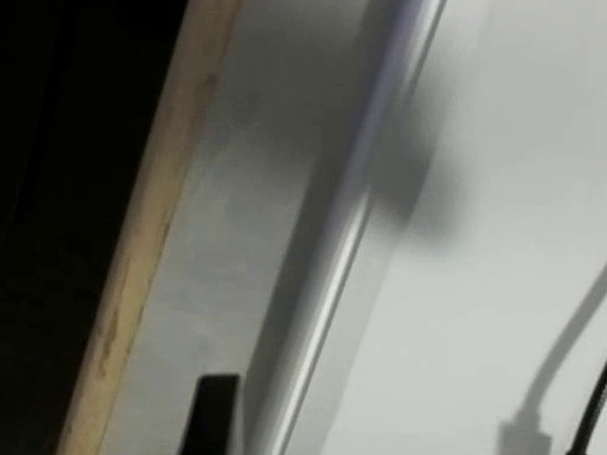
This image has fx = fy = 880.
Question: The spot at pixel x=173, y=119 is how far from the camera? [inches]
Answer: 9.1 in

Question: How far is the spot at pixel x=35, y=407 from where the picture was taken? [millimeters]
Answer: 1111 mm

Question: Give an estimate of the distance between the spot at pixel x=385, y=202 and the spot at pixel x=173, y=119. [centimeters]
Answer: 5.9 cm

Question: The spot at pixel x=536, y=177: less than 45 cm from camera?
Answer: yes

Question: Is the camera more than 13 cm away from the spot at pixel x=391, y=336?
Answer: yes

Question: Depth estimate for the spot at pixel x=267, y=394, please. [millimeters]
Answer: 242 mm

